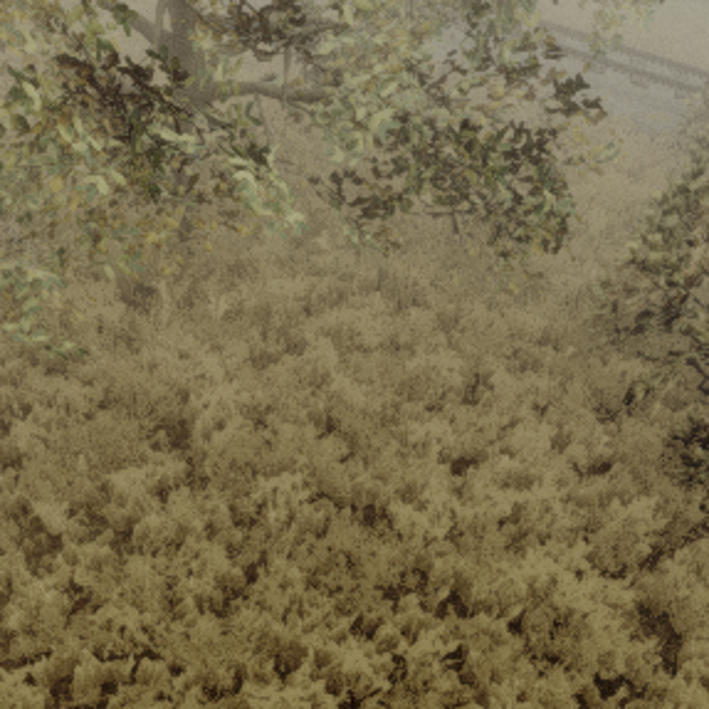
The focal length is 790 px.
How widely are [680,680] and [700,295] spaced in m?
6.98

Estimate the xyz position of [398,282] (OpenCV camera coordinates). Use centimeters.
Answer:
(59, -84, 1022)

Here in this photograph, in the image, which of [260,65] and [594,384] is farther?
[260,65]

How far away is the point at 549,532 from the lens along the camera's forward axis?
7.33 meters

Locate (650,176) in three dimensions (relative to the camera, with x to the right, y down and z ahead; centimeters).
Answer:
(530, -306, 1434)

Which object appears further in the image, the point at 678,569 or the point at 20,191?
the point at 20,191

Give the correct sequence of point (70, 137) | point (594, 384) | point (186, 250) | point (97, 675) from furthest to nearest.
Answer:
point (186, 250), point (594, 384), point (97, 675), point (70, 137)

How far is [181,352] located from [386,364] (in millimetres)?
2173

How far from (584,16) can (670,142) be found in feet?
28.2

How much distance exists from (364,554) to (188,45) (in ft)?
18.3

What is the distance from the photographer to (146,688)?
540 centimetres

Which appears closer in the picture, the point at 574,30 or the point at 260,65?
the point at 260,65

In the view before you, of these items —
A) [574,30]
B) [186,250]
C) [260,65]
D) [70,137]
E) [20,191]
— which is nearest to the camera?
[70,137]

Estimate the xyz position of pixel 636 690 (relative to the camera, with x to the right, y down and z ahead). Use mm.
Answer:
(2282, 2720, 5940)

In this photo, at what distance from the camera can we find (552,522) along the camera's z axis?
24.1ft

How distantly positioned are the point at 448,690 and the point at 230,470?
2.62 m

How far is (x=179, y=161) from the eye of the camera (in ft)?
19.6

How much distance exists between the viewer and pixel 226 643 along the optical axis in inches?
223

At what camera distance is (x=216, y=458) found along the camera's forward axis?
22.2 ft

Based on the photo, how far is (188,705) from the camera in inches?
202

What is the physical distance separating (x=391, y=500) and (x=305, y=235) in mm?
4824

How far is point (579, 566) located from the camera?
6.79 metres

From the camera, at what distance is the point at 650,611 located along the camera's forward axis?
22.8 ft
